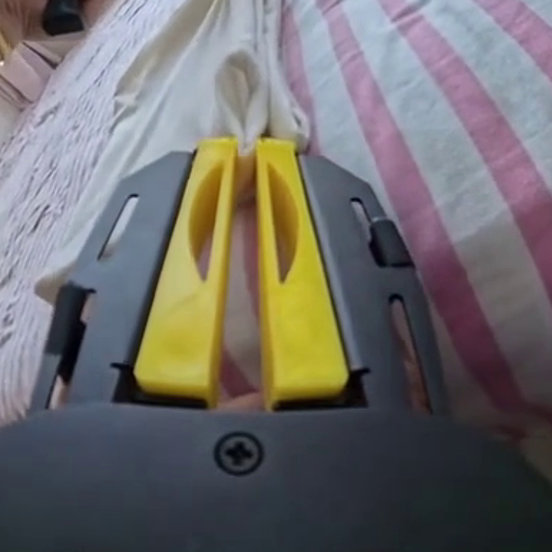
Order point column 501, row 102 and point column 535, row 395 by distance to the camera: which is closest? Point column 501, row 102
Order point column 469, row 339 and point column 82, row 105 by distance to the camera: which is closest? Point column 469, row 339
Order point column 384, row 25 and point column 460, row 227 by distance to the camera: which is closest? Point column 460, row 227
